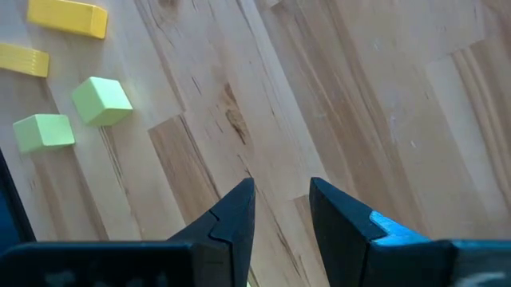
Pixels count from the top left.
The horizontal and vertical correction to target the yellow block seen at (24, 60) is 0.235 m to the left and 0.045 m up.
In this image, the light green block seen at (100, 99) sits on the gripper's left.
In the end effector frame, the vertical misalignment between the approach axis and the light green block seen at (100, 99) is 0.017 m up.
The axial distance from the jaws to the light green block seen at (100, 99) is 0.111 m.
